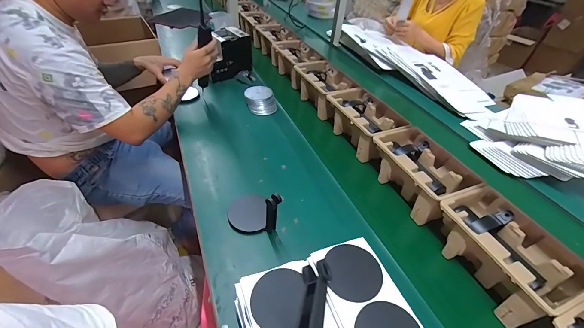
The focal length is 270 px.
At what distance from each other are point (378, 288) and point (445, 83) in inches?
39.43

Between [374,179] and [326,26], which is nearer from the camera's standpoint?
[374,179]

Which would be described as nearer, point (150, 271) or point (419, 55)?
point (150, 271)

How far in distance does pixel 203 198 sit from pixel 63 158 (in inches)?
19.81

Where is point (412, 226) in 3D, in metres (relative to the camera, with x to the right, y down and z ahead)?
(0.287, 0.149, 0.653)

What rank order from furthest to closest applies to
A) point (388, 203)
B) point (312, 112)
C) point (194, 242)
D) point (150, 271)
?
point (194, 242)
point (312, 112)
point (150, 271)
point (388, 203)

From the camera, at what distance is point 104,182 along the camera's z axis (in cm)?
86.4

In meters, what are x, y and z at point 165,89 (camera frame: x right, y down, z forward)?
(-0.354, -0.208, 0.769)

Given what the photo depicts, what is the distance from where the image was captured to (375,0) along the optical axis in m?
2.475

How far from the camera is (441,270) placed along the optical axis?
60.2 centimetres

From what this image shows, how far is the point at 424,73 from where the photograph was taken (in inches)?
45.96

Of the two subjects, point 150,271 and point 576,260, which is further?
point 150,271

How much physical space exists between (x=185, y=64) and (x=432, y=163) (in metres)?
0.764

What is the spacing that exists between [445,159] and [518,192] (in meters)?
0.313

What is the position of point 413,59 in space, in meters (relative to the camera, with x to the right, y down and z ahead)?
(0.550, -0.476, 1.240)

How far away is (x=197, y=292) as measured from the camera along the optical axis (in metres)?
1.086

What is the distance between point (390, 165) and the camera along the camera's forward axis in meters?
0.680

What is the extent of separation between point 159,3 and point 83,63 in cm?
136.1

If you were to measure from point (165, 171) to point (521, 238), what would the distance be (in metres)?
0.936

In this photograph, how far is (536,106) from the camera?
0.933 meters

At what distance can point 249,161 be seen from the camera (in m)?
0.729

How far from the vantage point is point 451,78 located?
118.2 cm

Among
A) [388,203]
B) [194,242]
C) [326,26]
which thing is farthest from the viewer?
[326,26]
